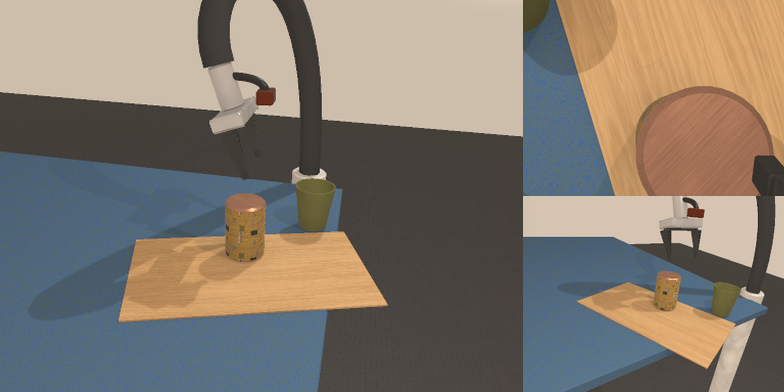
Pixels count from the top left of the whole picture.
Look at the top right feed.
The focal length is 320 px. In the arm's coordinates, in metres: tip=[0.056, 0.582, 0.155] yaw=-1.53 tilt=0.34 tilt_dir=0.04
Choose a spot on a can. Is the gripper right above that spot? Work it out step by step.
Can: pixel (700, 154)
Spot straight below the gripper: (623, 133)
Error right in the picture ~ 0.045 m
Error up in the picture ~ -0.002 m
Picture right, in the arm's axes = (cos(yaw), sin(yaw)) = (cos(-1.53), sin(-1.53)) = (0.041, -0.999)
Picture up, in the arm's axes = (-sin(yaw), cos(yaw)) = (0.999, 0.041)
Move = error right * picture right + error up * picture up = 0.045 * (0.041, -0.999) + (-0.002) * (0.999, 0.041) = (0.000, -0.045) m
Goal = tip + move = (0.056, 0.582) + (0.000, -0.045) = (0.056, 0.537) m
Length of the move = sqrt(0.000**2 + (-0.045)**2) = 0.045 m
Lined up (within 0.02 m)? 0.045 >= 0.02, so no
